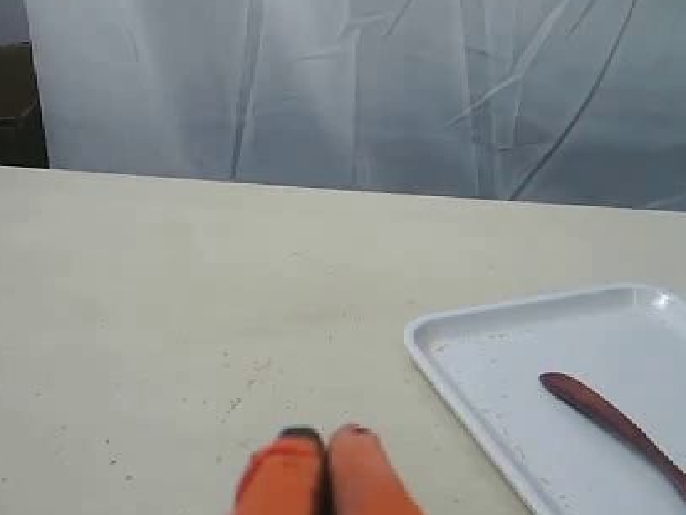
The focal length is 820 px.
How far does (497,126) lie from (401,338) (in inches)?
14.59

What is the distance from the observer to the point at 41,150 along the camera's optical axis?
0.869 m

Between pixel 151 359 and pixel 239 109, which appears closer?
pixel 151 359

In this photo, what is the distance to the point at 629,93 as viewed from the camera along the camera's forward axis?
2.542 ft

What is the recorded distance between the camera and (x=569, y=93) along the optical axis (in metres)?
0.782

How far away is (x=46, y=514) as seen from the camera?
1.187 feet

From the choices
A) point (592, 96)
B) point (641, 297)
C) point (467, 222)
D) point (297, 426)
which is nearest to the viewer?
point (297, 426)

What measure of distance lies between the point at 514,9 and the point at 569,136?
13.5 centimetres

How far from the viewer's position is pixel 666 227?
65.8 centimetres

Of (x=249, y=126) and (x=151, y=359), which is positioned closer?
(x=151, y=359)

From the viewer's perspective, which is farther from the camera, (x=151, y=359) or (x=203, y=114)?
(x=203, y=114)

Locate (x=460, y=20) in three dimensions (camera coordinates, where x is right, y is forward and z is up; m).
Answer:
(0.107, 0.761, 0.215)

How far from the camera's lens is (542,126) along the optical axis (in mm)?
801

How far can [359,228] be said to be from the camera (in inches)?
24.93

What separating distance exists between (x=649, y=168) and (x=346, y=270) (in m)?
0.386

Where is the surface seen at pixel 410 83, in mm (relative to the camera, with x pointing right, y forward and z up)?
(64, 792, 166)

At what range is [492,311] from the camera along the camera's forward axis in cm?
51.5

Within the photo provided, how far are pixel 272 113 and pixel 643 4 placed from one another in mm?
348

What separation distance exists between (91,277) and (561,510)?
0.334 meters

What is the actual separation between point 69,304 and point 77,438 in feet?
0.439

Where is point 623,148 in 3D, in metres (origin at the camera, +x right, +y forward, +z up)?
(0.267, 0.801, 0.104)

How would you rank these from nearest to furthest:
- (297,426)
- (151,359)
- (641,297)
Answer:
(297,426) → (151,359) → (641,297)

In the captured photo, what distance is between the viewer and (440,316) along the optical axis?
50.3 centimetres
